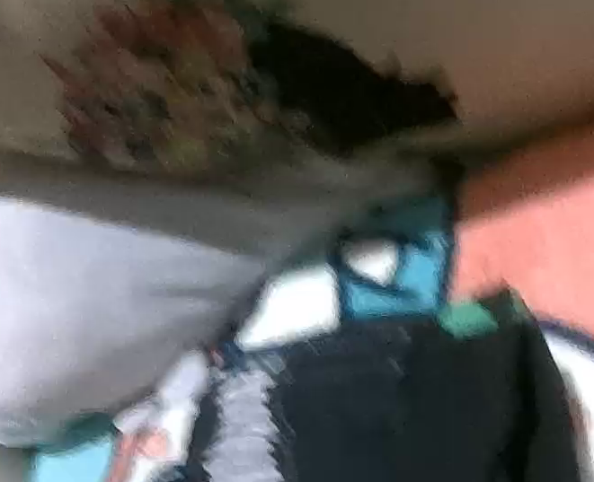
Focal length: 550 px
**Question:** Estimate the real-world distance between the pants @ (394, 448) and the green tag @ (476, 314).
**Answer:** 5.2 cm

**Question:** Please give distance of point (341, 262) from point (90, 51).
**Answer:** 16.3 cm

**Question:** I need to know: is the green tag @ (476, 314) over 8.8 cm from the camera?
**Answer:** Yes

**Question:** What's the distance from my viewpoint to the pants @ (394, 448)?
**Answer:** 15.0 cm

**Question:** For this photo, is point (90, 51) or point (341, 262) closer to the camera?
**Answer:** Point (90, 51)

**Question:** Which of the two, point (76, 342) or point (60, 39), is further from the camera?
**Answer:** Point (76, 342)

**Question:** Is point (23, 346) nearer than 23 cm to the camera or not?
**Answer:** No

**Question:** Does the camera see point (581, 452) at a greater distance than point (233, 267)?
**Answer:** No

